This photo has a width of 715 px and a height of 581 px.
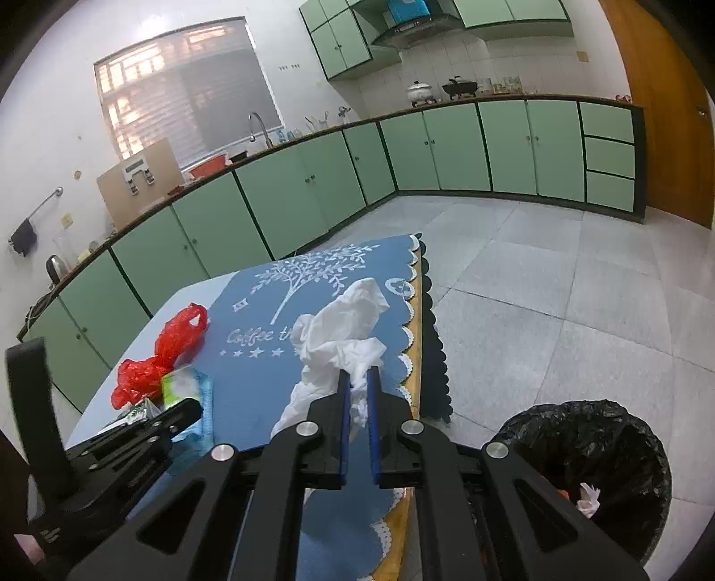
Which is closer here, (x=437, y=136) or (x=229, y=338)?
(x=229, y=338)

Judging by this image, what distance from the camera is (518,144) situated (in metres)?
1.385

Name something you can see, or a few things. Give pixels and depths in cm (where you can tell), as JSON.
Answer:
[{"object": "floor", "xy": [559, 285], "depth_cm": 89.9}, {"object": "window", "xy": [186, 93]}]

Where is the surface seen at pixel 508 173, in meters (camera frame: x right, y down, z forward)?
(1.070, -0.930, 1.580)

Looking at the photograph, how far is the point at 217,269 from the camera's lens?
1.527 meters

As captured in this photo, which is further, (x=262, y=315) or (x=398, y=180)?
(x=398, y=180)

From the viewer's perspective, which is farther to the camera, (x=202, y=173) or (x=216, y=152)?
(x=216, y=152)

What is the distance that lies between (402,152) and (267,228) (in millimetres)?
1347

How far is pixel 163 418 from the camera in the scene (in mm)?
150

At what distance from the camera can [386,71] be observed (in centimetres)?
205.5

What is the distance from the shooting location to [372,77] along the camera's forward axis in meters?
2.207

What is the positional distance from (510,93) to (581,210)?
0.934 metres

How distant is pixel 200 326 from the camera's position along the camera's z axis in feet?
1.106

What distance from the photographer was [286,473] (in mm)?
56

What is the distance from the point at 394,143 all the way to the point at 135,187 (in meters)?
2.057

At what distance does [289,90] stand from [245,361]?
2.675m

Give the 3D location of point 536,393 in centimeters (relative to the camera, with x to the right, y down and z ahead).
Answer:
(49.4, 24.7, 61.6)

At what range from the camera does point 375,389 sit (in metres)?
0.097
